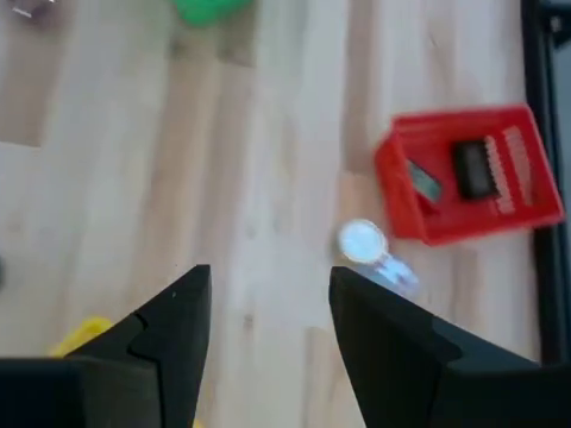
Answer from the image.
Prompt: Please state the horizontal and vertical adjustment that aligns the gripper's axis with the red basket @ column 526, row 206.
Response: The gripper should go 270 millimeters right and 66 millimeters down.

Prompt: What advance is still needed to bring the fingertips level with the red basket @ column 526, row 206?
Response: 253 millimeters along the approach axis.

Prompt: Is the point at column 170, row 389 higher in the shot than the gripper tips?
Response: No.

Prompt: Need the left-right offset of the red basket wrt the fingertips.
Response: Best guess: 270 millimeters right.

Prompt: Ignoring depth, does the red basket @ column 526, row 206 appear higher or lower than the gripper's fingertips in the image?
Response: In the image, the red basket @ column 526, row 206 appears higher than the gripper's fingertips.

